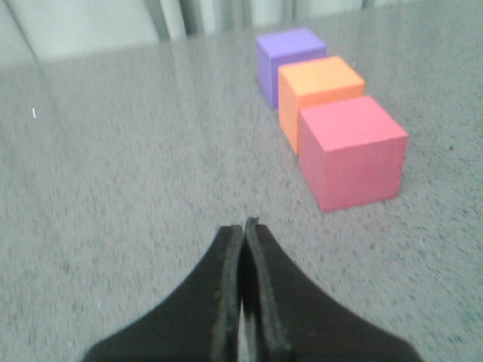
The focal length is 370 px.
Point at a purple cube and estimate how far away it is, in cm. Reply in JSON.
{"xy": [294, 45], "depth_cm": 39.4}
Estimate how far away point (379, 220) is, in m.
0.269
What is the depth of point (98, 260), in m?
0.268
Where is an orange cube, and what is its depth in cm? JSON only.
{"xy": [321, 81], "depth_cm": 31.9}
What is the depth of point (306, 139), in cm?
28.6
